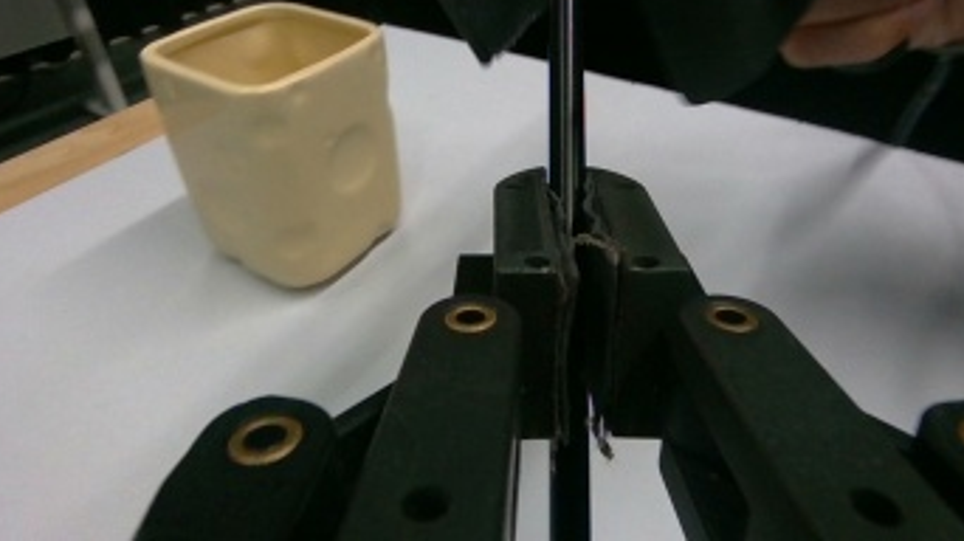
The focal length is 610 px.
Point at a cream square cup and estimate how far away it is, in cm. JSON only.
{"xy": [277, 147], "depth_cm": 24.5}
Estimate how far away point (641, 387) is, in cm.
8.2
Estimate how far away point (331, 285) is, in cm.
30.3
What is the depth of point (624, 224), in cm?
8.9
